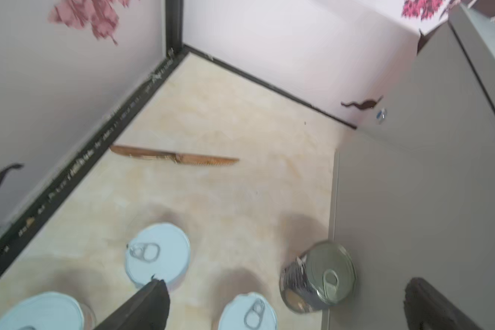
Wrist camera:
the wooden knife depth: 451 millimetres
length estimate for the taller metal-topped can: 123 millimetres
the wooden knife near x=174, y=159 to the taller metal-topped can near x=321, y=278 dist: 312 millimetres
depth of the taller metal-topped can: 323 millimetres
